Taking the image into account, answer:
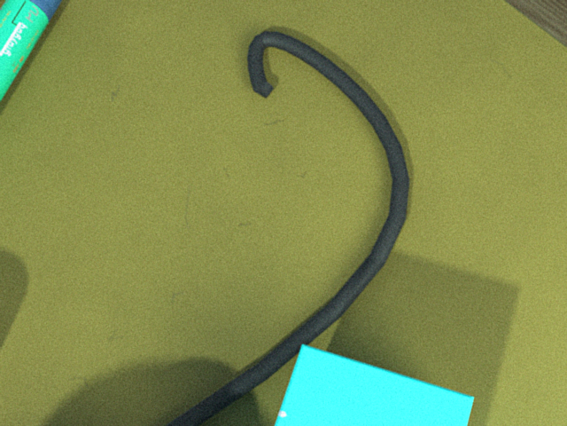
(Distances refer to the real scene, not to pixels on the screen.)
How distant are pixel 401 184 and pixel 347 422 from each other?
0.099 meters

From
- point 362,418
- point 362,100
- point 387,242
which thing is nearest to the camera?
point 362,418

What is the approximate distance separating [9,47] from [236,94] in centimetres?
8.9

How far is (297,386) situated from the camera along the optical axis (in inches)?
9.14

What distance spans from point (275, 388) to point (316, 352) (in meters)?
0.047

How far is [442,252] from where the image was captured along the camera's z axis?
0.291m

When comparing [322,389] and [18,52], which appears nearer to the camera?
[322,389]

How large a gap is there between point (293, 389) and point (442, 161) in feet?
0.371

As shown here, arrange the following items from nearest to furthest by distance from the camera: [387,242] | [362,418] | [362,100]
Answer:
1. [362,418]
2. [387,242]
3. [362,100]

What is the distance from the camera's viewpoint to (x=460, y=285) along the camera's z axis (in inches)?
11.25

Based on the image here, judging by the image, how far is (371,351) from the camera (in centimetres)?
27.9

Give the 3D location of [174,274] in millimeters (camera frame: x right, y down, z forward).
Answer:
(-38, 21, 297)

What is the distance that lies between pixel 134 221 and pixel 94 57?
76 millimetres

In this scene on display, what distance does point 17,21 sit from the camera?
32.9 cm

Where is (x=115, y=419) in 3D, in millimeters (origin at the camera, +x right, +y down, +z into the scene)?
(-55, 67, 278)

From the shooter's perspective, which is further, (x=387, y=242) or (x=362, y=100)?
(x=362, y=100)

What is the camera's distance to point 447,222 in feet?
0.970

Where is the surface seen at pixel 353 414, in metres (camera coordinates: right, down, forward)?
(0.019, 0.054, 0.228)

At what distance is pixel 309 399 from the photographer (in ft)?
0.756

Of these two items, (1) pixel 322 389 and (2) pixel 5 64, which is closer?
(1) pixel 322 389

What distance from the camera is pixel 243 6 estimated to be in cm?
34.3

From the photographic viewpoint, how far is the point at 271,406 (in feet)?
0.901

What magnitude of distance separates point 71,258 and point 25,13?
0.330ft
